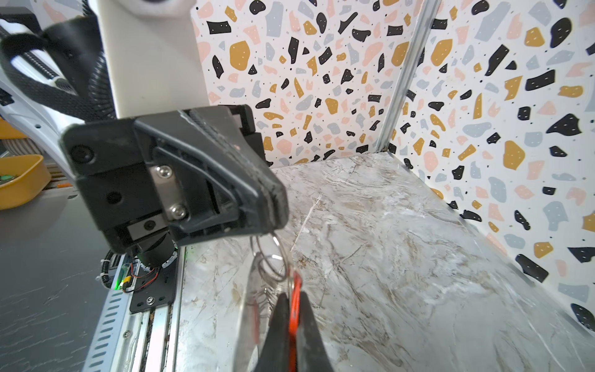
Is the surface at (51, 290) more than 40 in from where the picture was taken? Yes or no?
no
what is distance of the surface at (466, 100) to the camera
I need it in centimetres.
approx. 55.8 cm
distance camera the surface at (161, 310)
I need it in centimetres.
approx. 37.5 cm
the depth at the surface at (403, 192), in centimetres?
approx. 64.9 cm
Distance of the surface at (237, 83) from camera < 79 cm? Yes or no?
yes
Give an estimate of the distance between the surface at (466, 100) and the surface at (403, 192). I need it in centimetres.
approx. 27.9 cm
